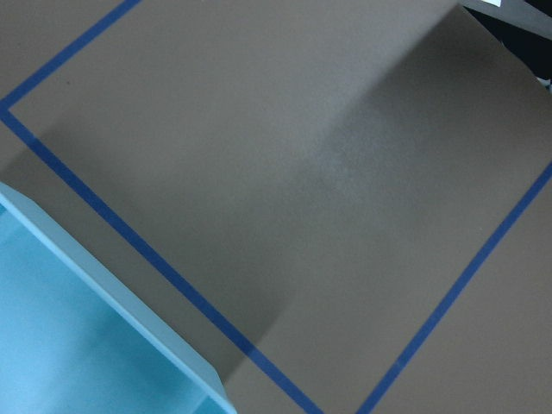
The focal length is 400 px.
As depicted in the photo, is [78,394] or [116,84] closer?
[78,394]

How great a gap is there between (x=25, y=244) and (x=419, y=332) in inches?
13.75

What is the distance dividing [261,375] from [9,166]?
0.908ft

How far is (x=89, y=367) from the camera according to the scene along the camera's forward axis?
1.046 ft

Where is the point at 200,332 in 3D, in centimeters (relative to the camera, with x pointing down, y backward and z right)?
(10.8, -33.7, -6.4)

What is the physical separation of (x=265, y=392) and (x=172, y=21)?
0.34 m

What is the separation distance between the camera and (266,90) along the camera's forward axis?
376 mm

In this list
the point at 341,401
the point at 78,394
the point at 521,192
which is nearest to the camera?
the point at 78,394

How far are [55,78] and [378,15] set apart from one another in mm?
314

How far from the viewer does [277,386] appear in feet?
1.12

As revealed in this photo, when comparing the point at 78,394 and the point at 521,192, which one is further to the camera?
the point at 521,192

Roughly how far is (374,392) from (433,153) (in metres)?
0.23

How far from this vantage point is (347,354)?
352 millimetres

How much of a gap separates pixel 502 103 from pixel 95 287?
41.3 cm

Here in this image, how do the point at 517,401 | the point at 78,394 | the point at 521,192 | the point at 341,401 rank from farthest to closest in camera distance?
the point at 521,192 > the point at 517,401 > the point at 341,401 > the point at 78,394

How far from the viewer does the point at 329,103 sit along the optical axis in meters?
0.38

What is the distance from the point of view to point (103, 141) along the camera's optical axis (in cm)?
34.8

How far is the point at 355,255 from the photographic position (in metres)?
0.37

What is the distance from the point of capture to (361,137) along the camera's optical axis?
38.3cm

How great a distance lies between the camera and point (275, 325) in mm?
347

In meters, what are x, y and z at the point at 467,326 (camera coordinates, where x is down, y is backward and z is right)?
(0.113, -0.372, 0.179)

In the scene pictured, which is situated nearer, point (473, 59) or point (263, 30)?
point (263, 30)

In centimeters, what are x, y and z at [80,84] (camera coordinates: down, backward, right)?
(-10.7, -35.2, -17.3)
